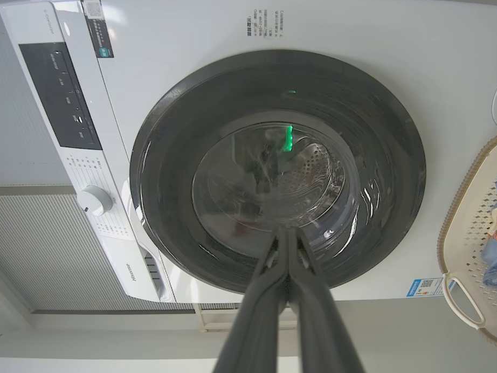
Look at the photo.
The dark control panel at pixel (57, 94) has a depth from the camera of thirty-six centimetres.
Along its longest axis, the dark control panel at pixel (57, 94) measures fifteen centimetres.
